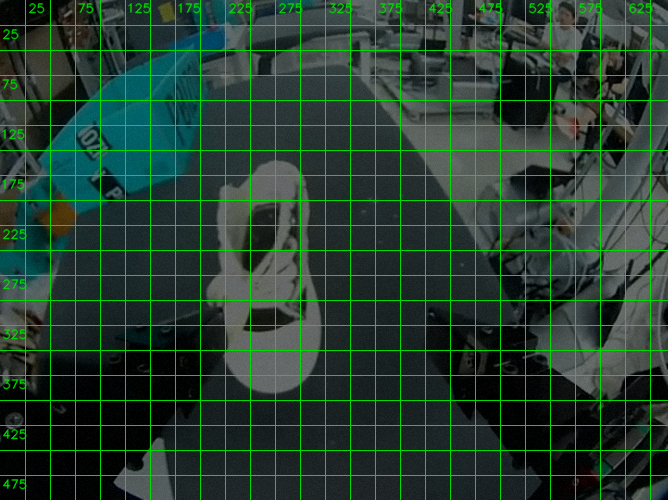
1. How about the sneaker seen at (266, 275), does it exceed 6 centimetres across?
Yes
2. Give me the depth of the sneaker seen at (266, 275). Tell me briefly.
Its depth is about 21.2 centimetres.
